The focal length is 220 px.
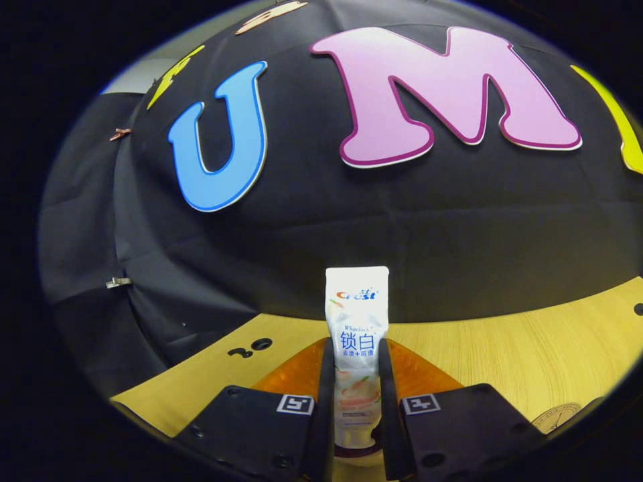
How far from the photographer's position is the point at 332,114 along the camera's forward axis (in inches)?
9.48

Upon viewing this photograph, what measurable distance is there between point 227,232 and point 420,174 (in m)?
0.389

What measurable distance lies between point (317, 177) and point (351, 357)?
25.9 cm

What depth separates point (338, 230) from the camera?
0.329 meters

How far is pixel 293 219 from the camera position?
13.78 inches

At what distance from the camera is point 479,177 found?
20.5cm

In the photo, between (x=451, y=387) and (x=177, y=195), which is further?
(x=177, y=195)

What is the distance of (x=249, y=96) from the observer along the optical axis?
0.270 meters

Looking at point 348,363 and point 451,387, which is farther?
point 348,363

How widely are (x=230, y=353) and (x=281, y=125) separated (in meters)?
0.510

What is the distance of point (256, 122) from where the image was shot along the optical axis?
28.5 centimetres

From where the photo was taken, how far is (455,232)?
0.255m

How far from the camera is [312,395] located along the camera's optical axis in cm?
7.0

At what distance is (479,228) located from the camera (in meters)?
0.237

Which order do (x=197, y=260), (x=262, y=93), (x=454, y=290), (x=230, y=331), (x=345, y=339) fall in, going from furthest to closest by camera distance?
(x=230, y=331)
(x=197, y=260)
(x=454, y=290)
(x=262, y=93)
(x=345, y=339)

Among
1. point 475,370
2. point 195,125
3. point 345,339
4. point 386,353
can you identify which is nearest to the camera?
point 386,353

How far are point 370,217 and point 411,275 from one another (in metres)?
0.130

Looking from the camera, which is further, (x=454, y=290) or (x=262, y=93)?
(x=454, y=290)

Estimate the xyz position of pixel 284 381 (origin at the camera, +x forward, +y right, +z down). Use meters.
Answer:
(0.081, -0.021, 0.075)

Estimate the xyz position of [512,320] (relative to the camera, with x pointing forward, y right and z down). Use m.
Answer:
(0.262, 0.355, 0.173)

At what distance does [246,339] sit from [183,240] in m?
0.334

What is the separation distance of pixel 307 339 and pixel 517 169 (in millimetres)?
512

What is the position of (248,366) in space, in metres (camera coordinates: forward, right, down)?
(0.340, -0.155, 0.274)
